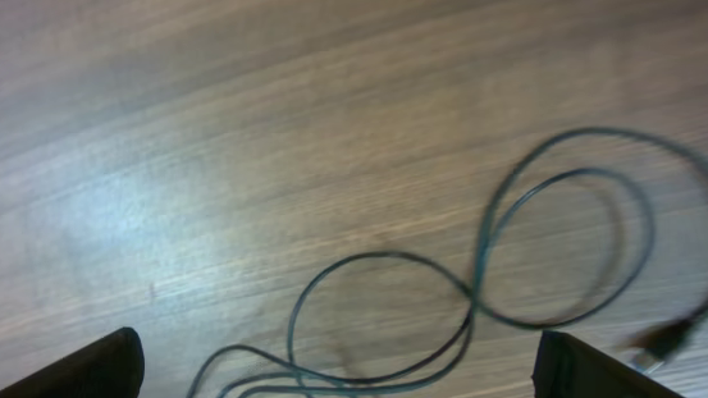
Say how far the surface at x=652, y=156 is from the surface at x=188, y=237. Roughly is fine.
34cm
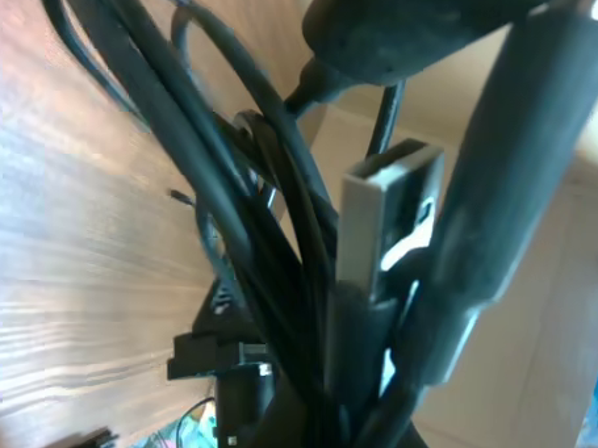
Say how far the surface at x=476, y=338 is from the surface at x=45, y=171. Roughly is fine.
88cm
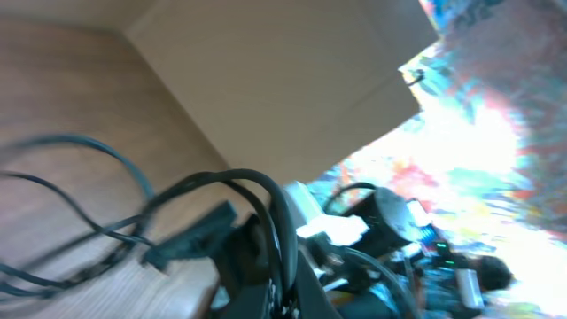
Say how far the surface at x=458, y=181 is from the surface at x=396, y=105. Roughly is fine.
179cm
